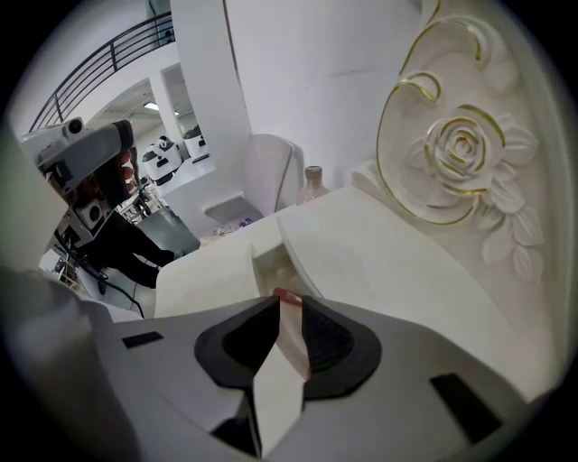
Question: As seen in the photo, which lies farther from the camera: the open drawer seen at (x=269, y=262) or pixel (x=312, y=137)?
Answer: pixel (x=312, y=137)

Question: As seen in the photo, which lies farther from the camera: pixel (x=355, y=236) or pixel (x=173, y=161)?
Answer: pixel (x=173, y=161)

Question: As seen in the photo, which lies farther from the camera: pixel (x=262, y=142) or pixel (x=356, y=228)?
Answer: pixel (x=262, y=142)

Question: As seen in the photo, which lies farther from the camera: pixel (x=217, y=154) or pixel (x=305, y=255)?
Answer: pixel (x=217, y=154)

